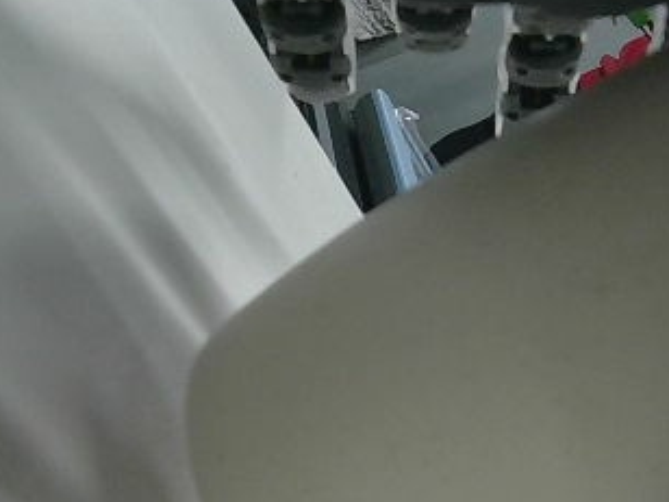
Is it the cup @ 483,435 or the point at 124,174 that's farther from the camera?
point at 124,174
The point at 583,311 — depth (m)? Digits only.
0.105
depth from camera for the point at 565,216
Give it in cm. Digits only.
10.7
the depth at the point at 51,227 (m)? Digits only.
0.181
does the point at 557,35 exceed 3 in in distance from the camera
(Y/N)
Y
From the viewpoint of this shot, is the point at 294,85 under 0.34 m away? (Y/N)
Y
